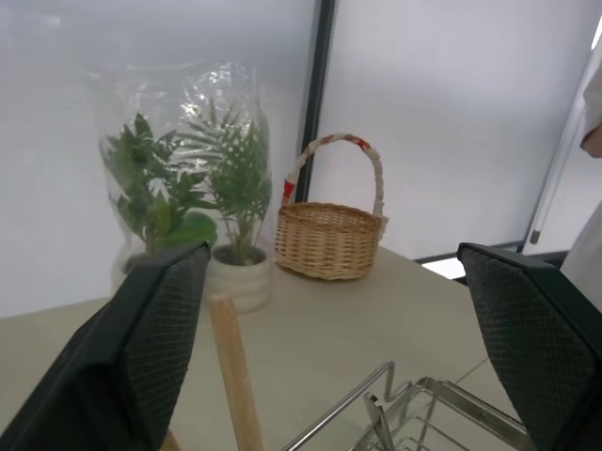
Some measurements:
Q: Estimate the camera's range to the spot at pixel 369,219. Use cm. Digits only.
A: 73.2
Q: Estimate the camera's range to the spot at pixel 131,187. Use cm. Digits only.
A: 45.3
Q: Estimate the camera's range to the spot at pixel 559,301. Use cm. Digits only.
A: 6.7
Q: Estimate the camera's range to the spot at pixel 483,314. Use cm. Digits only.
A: 9.2
